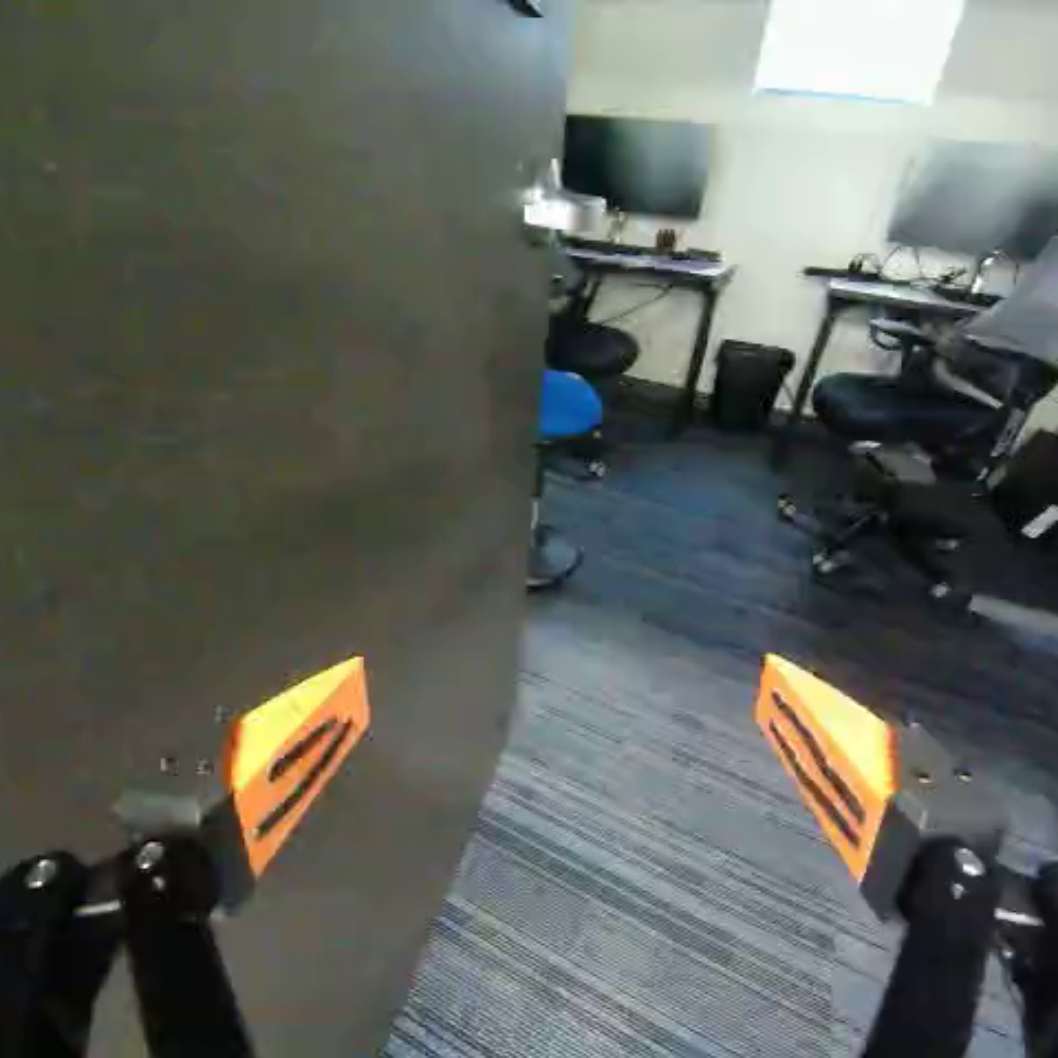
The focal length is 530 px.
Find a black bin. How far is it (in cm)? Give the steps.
Pixel: (752, 386)
Endpoints: (714, 382), (777, 393)
Apparent size = sqrt((777 - 714)^2 + (393 - 382)^2) = 64 px
Real size ≈ 32.1 cm
Depth = focal length * real size / apparent size = 530 * 32.1 / 64 = 265.8 cm
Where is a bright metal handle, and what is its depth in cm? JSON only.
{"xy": [567, 210], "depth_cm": 54.0}
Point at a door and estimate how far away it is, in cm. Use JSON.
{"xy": [179, 422], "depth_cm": 22.0}
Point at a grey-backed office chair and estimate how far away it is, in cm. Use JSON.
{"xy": [1050, 298], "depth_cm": 143.4}
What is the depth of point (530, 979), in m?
0.812
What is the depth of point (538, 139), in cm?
55.5
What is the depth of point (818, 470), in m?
2.441
